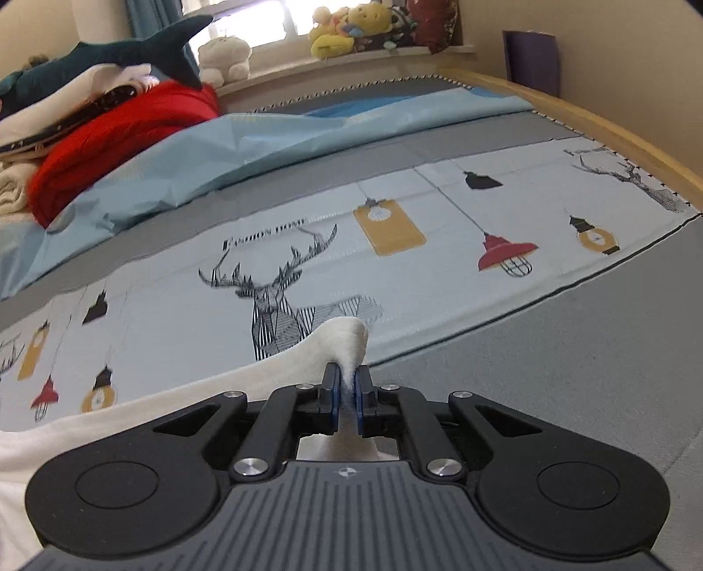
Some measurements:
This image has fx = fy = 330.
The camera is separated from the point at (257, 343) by 0.304 metres.
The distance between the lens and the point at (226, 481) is 0.054 metres.
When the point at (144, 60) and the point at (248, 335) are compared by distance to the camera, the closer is the point at (248, 335).
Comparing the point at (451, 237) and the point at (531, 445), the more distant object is the point at (451, 237).
